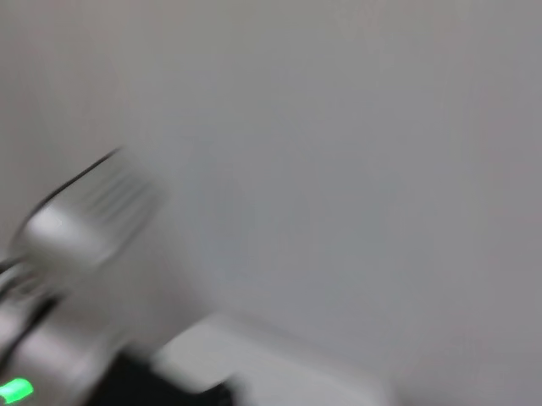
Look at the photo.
distance camera point (x=410, y=139)
Answer in a sentence.

It's roughly 15.3 inches from the lens.

How far back from the lens is point (x=330, y=377)? Answer in a sentence.

That's 23.2 inches.

Measure how much further back point (x=329, y=331) is relative to point (x=406, y=162). Answer in a sentence.

Depth difference is 6.4 inches.

What's the distance to point (x=345, y=329) from the camera position? Tell me briefly.

21.5 inches or so.

Point (x=329, y=331) from point (x=330, y=377), distance? Tell me briefly.

Roughly 2.5 inches.

Along the viewing direction, how far away is point (x=315, y=88)? Tell me briefly.

Depth: 16.9 inches.

Length of the straight line joining point (x=345, y=329) and point (x=406, y=162)? Tell me briefly.

Just about 8.8 inches.

i need the depth for point (x=338, y=343)
Answer in a sentence.

Its depth is about 22.2 inches.

